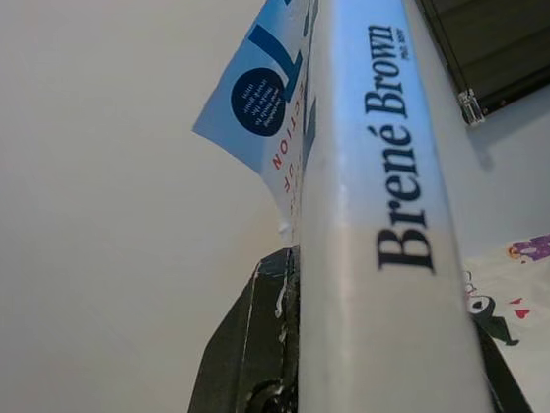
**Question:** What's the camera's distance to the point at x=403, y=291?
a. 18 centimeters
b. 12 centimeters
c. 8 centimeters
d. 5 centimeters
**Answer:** d. 5 centimeters

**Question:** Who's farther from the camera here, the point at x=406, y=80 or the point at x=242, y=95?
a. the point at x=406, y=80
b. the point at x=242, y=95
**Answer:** b. the point at x=242, y=95

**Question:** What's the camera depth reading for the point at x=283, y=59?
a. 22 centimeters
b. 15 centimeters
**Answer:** b. 15 centimeters

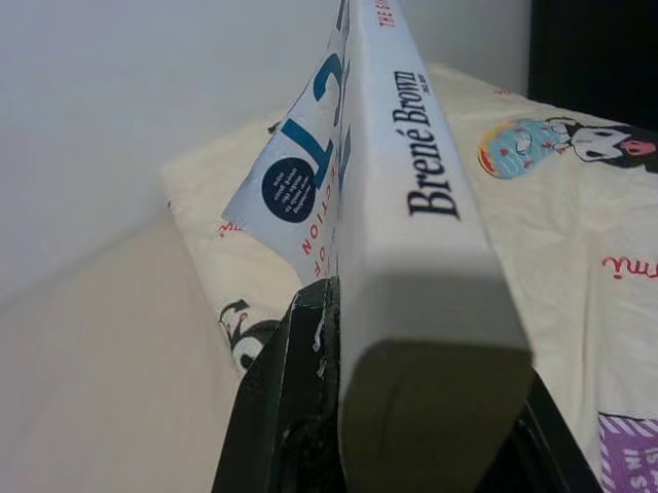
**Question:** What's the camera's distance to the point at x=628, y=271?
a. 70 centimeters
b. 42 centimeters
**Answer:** b. 42 centimeters

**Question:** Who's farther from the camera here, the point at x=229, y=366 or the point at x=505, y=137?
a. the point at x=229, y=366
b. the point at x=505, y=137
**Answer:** b. the point at x=505, y=137

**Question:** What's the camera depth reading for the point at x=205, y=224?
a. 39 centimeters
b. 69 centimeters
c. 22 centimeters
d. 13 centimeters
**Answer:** b. 69 centimeters

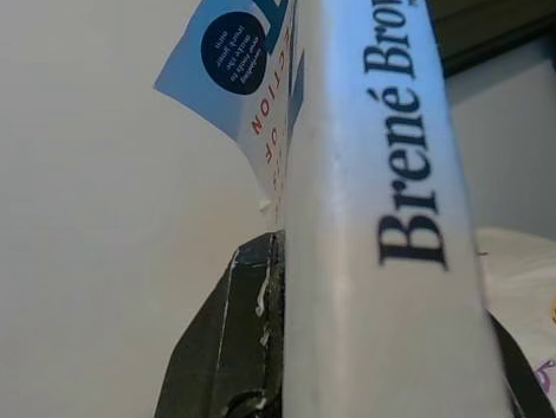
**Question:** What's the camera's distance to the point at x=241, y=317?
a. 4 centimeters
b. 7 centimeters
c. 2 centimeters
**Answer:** b. 7 centimeters

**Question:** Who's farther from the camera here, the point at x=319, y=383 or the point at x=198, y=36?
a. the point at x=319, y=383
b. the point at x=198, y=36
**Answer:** b. the point at x=198, y=36

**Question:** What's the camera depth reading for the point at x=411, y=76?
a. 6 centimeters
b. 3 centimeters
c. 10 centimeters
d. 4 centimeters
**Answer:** a. 6 centimeters

